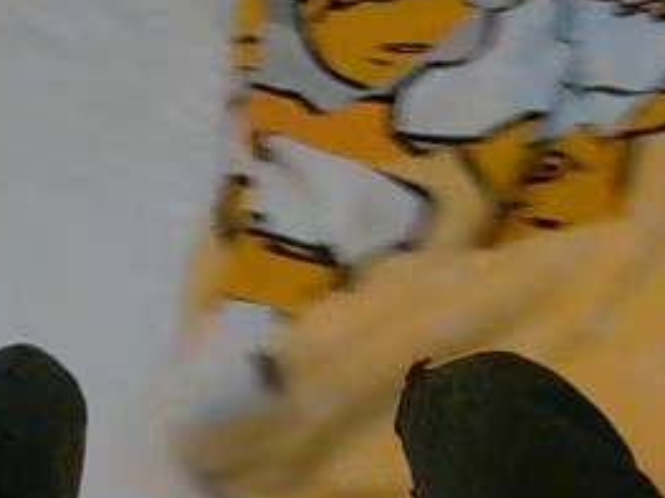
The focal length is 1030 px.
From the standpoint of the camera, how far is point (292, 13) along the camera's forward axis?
0.583 m

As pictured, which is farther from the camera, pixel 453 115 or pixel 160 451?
pixel 453 115

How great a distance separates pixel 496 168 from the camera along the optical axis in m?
0.434

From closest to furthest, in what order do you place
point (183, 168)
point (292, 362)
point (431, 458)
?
point (431, 458) → point (292, 362) → point (183, 168)

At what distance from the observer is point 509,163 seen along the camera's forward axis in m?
0.439

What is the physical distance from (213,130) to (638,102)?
0.665 feet

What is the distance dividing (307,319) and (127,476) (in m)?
0.080

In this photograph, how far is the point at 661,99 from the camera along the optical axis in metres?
0.517

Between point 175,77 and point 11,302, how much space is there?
0.193 metres

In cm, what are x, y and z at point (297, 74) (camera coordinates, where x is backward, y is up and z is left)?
(-53.2, 8.8, 2.0)

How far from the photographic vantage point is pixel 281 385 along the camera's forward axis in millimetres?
295

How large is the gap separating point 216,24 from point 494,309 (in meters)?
0.336

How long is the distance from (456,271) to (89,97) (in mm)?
268

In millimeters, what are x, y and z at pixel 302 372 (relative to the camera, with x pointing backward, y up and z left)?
(-296, -36, 9)

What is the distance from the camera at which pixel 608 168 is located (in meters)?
0.474

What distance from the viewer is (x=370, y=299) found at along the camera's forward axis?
312 millimetres

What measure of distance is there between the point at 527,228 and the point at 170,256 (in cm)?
14.4

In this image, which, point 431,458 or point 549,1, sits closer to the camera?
point 431,458

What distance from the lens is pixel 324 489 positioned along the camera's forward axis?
11.60 inches

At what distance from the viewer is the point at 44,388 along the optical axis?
9.3 cm

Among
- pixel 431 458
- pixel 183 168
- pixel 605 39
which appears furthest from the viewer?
pixel 605 39

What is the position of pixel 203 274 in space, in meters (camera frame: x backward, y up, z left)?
(-0.401, -0.010, 0.051)
